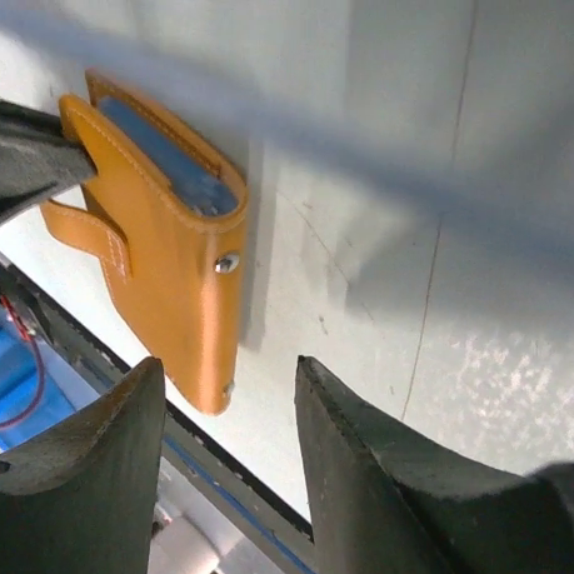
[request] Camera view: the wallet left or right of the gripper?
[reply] left
